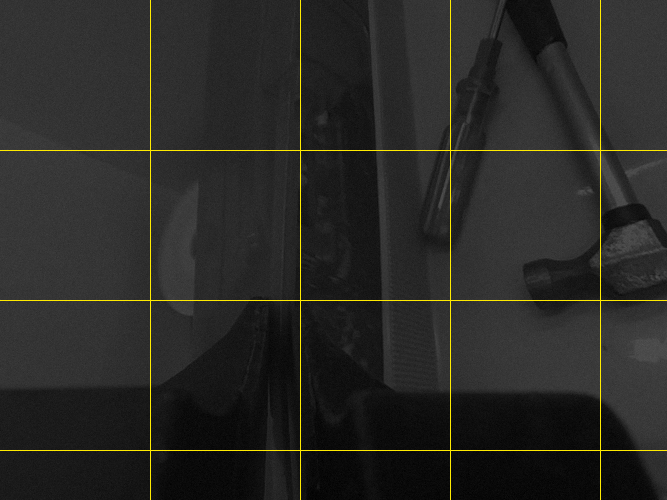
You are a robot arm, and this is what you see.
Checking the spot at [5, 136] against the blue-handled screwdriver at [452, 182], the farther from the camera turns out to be the spot at [5, 136].
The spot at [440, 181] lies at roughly 34.3 cm from the camera.
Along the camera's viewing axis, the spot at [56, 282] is 55.4 cm out.
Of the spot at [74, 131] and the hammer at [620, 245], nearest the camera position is the hammer at [620, 245].
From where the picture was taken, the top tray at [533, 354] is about 30.5 cm away.
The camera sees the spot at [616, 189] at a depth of 27.7 cm.
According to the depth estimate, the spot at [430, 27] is 40.7 cm from the camera.
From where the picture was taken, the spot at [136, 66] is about 53.4 cm away.
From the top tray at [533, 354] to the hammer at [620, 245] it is 8.5 cm.
